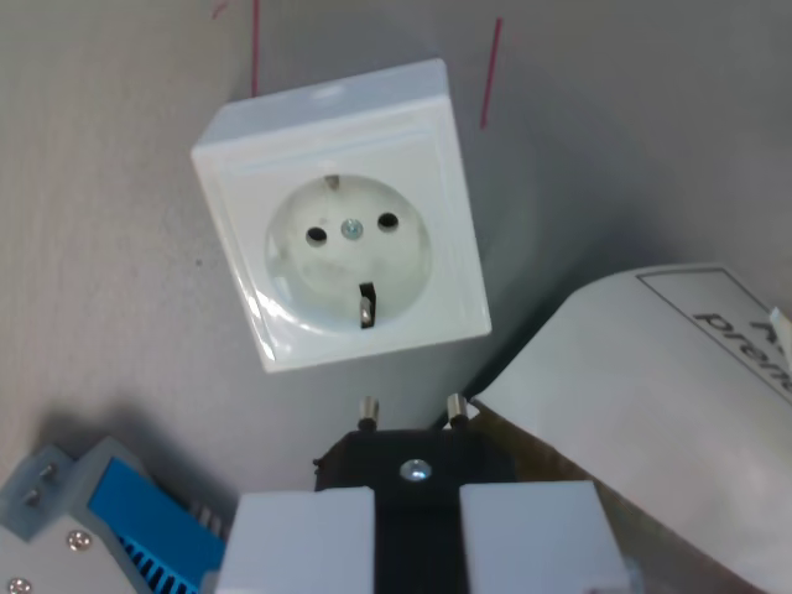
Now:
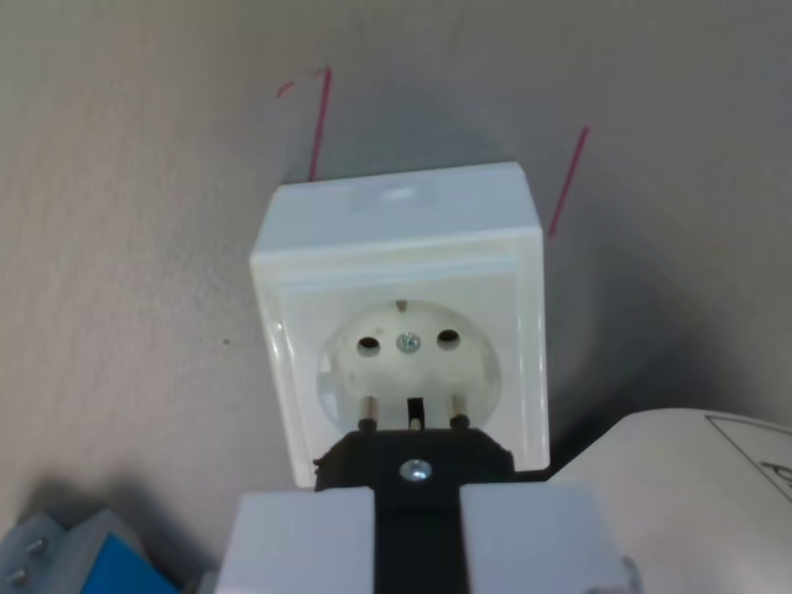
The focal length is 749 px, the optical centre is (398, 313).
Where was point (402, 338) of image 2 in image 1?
[346, 225]
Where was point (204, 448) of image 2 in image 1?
[192, 368]
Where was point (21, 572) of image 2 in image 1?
[33, 492]
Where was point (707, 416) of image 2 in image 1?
[638, 276]
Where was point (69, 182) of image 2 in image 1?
[37, 122]
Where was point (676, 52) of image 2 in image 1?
out of view
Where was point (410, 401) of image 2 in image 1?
[361, 287]
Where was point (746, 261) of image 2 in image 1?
[669, 134]
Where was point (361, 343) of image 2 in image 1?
[310, 234]
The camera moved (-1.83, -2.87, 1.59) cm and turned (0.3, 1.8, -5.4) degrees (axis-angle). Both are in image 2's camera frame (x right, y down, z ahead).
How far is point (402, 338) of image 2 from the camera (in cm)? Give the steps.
Same point in image 1: (346, 225)
Lens distortion: small
Corrected for the turn = (346, 225) rotated by (-0.3, -1.8, 5.4) degrees = (331, 223)
Shift in y = 223 - 338 = -115 px
Pixels from centre = 223 - 313 = -90 px
Depth = (focal length * move down - pixels from centre * move ahead) / shift = (749 * (-2.87) - (-90) * 1.59) / (-115) = (-2149.63 - (-143.1)) / (-115) = -2006.53 / (-115) = 17.4 cm
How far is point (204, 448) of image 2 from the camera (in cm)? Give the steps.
Same point in image 1: (192, 368)
Lens distortion: small
Corrected for the turn = (192, 368) rotated by (-0.3, -1.8, 5.4) degrees = (162, 352)
Shift in y = 352 - 448 = -96 px
Pixels from centre = 352 - 313 = 39 px
Depth = (focal length * move down - pixels from centre * move ahead) / shift = (749 * (-2.87) - 39 * 1.59) / (-96) = (-2149.63 - 62.01) / (-96) = -2211.64 / (-96) = 23.0 cm
